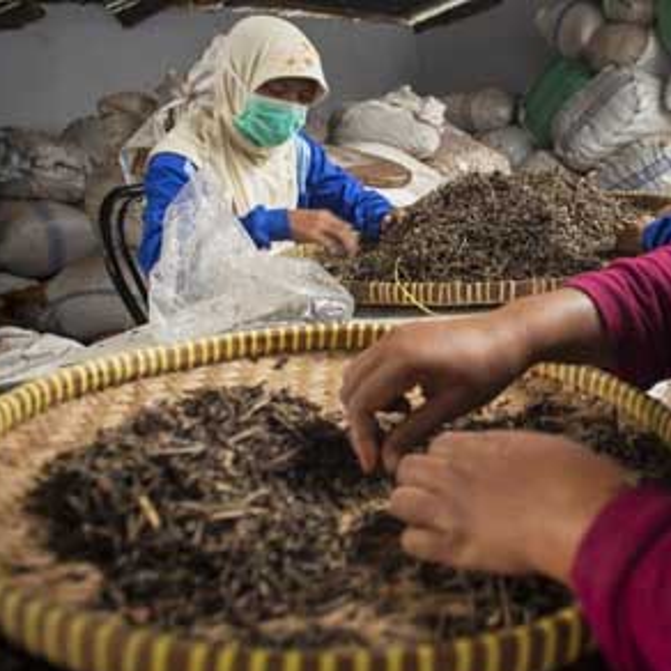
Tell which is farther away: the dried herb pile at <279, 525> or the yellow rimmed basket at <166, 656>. the dried herb pile
